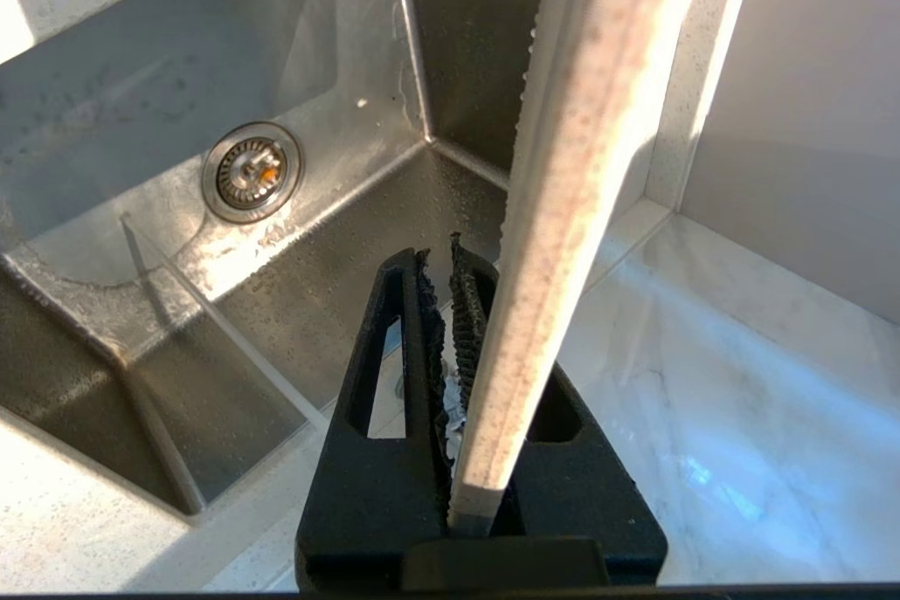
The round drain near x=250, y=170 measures 12 centimetres across.
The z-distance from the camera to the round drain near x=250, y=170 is 61 centimetres.
